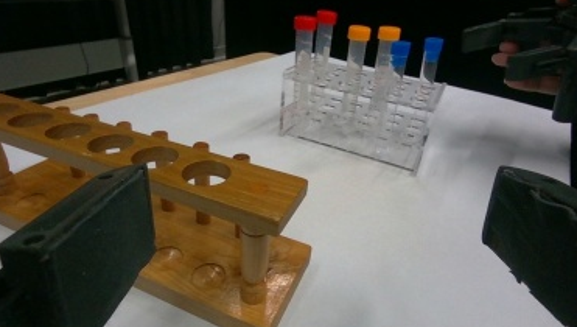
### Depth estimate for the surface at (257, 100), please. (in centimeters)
The camera is 47.5 centimeters from the surface at (257, 100).

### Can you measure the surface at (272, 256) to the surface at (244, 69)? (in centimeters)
Roughly 45.7 centimeters in a straight line.

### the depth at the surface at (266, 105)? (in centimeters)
About 46.2 centimeters.

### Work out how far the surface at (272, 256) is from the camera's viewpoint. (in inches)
About 8.3 inches.

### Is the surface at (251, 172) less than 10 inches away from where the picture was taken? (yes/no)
Yes.

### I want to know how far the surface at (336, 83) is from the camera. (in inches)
Looks like 13.7 inches.

